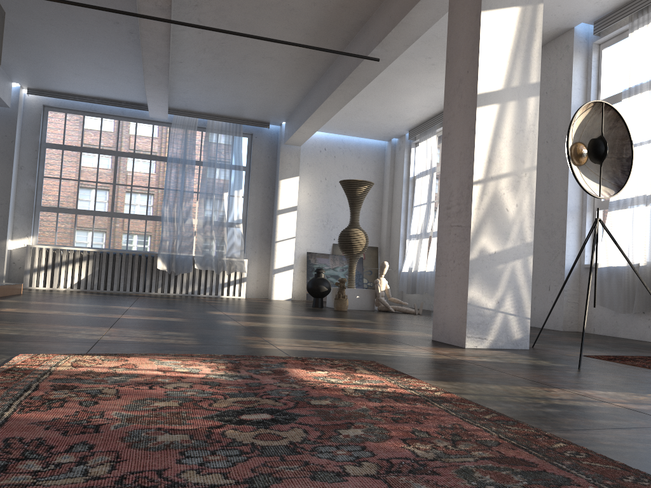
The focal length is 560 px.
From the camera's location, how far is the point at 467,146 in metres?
4.57

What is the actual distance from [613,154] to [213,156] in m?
9.52

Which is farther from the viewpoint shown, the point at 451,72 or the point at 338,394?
the point at 451,72

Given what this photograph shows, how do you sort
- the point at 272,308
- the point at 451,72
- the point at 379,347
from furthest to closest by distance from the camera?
the point at 272,308 > the point at 451,72 > the point at 379,347

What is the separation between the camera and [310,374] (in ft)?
8.59

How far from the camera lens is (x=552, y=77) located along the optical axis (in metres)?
7.72

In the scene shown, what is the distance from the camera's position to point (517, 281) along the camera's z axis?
14.9 feet

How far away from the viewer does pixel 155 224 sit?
476 inches

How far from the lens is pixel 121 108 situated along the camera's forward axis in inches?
472

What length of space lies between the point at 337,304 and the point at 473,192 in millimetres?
5049

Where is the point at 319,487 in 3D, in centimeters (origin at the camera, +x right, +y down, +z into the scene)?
(-6, 49, 120)

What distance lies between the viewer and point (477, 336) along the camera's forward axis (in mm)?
4422

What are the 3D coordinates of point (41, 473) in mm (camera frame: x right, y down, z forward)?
(-655, 461, 1198)

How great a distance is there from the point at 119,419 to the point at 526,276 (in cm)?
362

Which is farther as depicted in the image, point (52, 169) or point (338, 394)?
point (52, 169)

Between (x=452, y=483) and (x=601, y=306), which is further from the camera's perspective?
(x=601, y=306)

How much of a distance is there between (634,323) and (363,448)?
584 cm

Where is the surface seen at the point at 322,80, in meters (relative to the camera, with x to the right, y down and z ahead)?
(-0.46, -3.01, 9.63)

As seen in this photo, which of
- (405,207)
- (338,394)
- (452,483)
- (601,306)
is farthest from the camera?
(405,207)

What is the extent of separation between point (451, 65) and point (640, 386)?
3.16 meters

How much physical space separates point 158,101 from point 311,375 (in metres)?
9.06

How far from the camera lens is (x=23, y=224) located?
11.3 metres

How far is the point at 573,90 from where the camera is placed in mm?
7340
